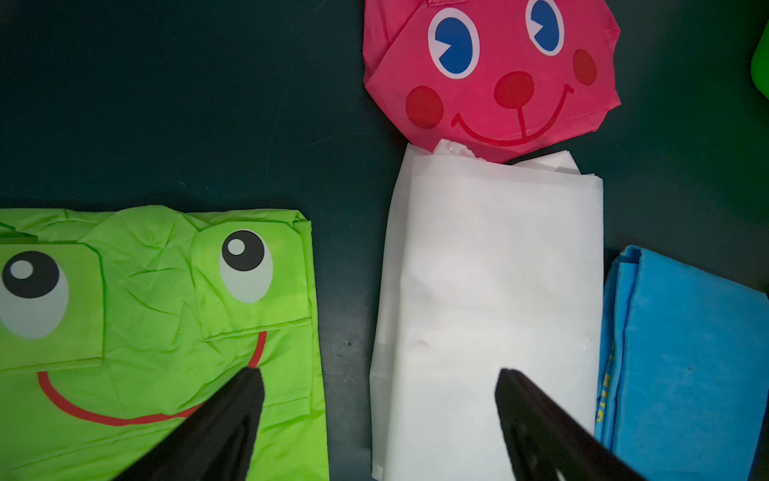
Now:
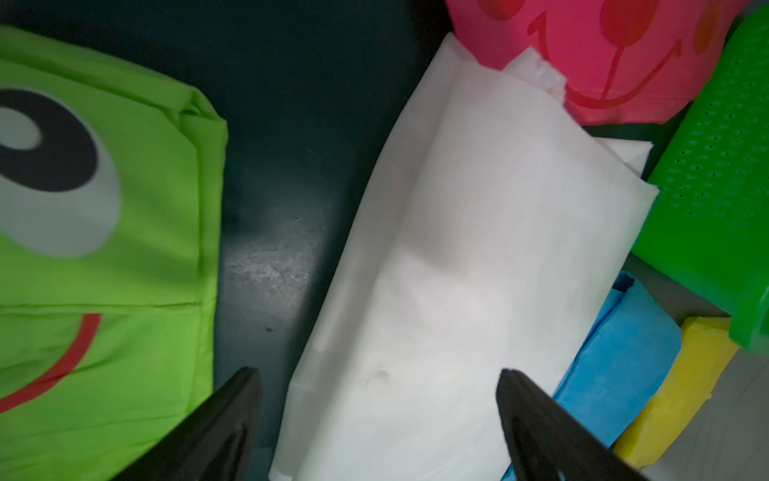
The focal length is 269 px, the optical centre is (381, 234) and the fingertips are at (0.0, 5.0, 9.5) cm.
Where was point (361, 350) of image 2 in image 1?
[403, 327]
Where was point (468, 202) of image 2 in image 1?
[439, 222]
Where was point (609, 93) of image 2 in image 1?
[527, 132]
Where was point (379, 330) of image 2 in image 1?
[410, 310]
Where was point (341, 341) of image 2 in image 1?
[393, 333]
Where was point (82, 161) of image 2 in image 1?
[258, 252]
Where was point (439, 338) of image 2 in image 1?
[456, 311]
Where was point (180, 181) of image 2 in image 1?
[296, 252]
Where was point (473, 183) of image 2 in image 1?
[438, 212]
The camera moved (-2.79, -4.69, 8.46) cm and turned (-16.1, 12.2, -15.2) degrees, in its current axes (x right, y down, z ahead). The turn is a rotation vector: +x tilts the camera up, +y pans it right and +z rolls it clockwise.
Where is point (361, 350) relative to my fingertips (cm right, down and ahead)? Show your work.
In image 1: (403, 327)
Lens distortion: small
Without the rotation = (403, 327) rotated by (16.1, -12.2, 15.2) degrees = (332, 244)
Disparity in y = 244 − 350 = -106 px
Pixels from centre = 244 − 234 = 10 px
Depth = (focal length × move down − pixels from centre × move ahead) ÷ disparity = (269 × (-4.69) − 10 × 8.46) ÷ (-106) = (-1261.61 − 84.6) ÷ (-106) = -1346.21 ÷ (-106) = 12.7 cm
Right of the camera ≈ -0.9 cm
Down from the camera ≈ 5.1 cm
From the fingertips = (right, down, depth) − fingertips = (-0.9, 5.1, 12.7) − (0.0, 5.0, 9.5) = (-0.9, 0.1, 3.2) cm
If I closed now, would that point be between the fingertips? no
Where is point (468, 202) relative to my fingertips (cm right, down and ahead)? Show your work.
In image 1: (439, 222)
Lens distortion: small
Without the rotation = (439, 222) rotated by (16.1, -12.2, 15.2) degrees = (394, 154)
Disparity in x = 394 − 468 = -74 px
Pixels from centre = 394 − 381 = 13 px
Depth = (focal length × move right − pixels from centre × move ahead) ÷ disparity = (269 × (-2.79) − 13 × 8.46) ÷ (-74) = (-750.51 − 109.98) ÷ (-74) = -860.49 ÷ (-74) = 11.6 cm
Right of the camera = (x − centre x) × depth ÷ focal length = (468 − 381) × 11.6 ÷ 269 = 3.8 cm
Down from the camera = (y − centre y) × depth ÷ focal length = (202 − 234) × 11.6 ÷ 269 = -1.4 cm
From the fingertips = (right, down, depth) − fingertips = (3.8, -1.4, 11.6) − (0.0, 5.0, 9.5) = (3.8, -6.4, 2.1) cm
If I closed now, would that point be between the fingertips? no
